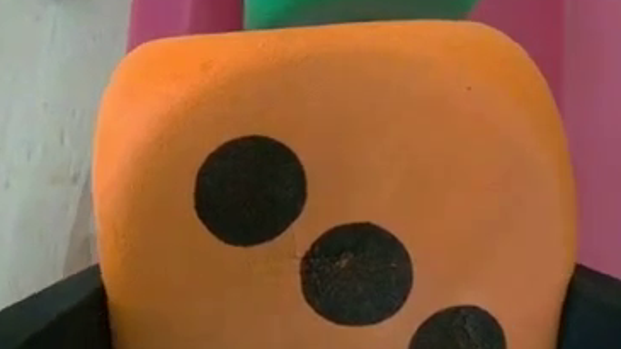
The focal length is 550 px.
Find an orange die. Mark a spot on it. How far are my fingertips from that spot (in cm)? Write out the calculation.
Where the fingertips would meet: pixel (337, 273), depth ≈ 11.0 cm
Orange die: pixel (332, 249), depth ≈ 8.4 cm
Forward = object depth - fingertip depth = 8.4 - 11.0 = -2.6 cm
Right of the fingertips ≈ -0.3 cm
Down from the fingertips ≈ -0.8 cm
Total distance = √(forward² + right² + down²) = √((-2.6)² + (-0.3)² + (-0.8)²) = 2.7 cm
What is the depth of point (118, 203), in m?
0.08
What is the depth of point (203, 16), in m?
0.23
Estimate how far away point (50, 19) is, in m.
0.22
